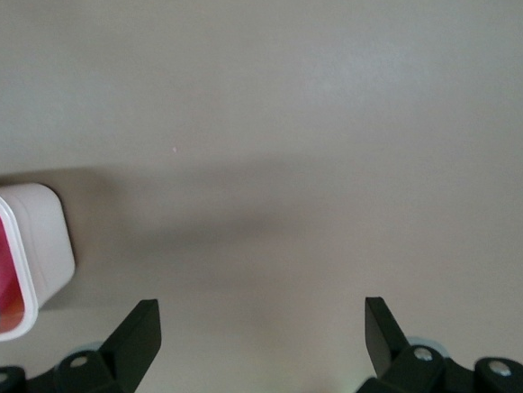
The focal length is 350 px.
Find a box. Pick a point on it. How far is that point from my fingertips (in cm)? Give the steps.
Where the fingertips would meet: pixel (262, 305), depth ≈ 16.4 cm
Box: pixel (32, 248), depth ≈ 52.1 cm
Forward = object depth - fingertip depth = 52.1 - 16.4 = 35.7 cm
Right of the fingertips ≈ -37.1 cm
Down from the fingertips ≈ 4.6 cm
Distance = sqrt(forward^2 + right^2 + down^2) = sqrt(35.7^2 + (-37.1)^2 + 4.6^2) = 51.7 cm
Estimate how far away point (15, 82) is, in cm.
59.1
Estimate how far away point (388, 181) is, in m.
0.586
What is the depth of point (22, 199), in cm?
53.1
